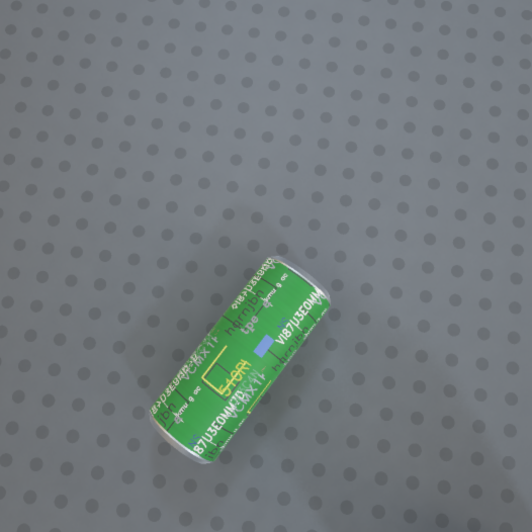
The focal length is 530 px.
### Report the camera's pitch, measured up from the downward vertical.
About 10 deg

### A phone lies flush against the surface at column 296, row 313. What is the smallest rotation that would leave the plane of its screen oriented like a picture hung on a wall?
About 64 deg

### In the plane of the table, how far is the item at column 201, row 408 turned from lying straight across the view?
About 53 deg

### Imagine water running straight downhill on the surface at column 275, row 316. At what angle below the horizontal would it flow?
About 4 deg

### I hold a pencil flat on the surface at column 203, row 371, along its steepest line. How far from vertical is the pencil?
About 62 deg

